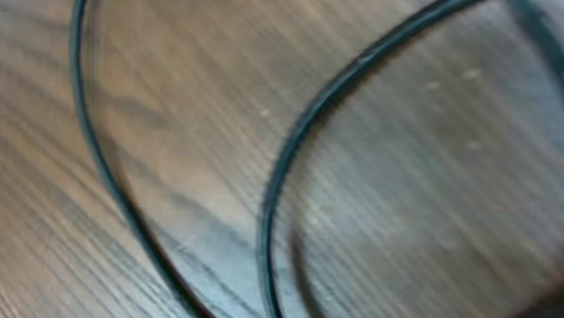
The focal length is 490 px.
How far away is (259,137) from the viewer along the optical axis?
0.17 m

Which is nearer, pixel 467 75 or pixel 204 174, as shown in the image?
pixel 467 75

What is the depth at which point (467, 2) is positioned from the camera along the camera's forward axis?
140mm

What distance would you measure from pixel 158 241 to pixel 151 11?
0.08 metres

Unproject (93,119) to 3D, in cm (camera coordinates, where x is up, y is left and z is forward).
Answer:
(1.5, 7.4, 18.7)

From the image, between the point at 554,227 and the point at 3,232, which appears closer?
the point at 554,227

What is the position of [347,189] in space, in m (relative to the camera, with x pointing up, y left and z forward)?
(-0.010, -0.020, 0.157)

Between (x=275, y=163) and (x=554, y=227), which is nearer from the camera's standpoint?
(x=554, y=227)

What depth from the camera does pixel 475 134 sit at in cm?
14.4

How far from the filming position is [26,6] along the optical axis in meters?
0.20

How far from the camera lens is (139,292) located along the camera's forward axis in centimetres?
18.7

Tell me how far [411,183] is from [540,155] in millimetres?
34

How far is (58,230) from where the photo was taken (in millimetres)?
198

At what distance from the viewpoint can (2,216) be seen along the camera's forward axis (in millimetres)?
209

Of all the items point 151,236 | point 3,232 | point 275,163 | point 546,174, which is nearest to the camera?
point 546,174

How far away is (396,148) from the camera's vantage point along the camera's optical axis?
0.15 metres

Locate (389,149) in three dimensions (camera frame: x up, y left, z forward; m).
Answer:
(0.003, -0.032, 0.152)

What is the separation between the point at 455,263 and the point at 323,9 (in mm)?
85

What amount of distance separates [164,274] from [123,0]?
0.10 metres

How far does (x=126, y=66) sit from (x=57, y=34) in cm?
3.6

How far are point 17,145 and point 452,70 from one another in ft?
0.56

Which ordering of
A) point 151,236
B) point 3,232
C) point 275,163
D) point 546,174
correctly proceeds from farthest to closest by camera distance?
point 3,232 > point 151,236 > point 275,163 > point 546,174

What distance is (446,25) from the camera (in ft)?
0.47
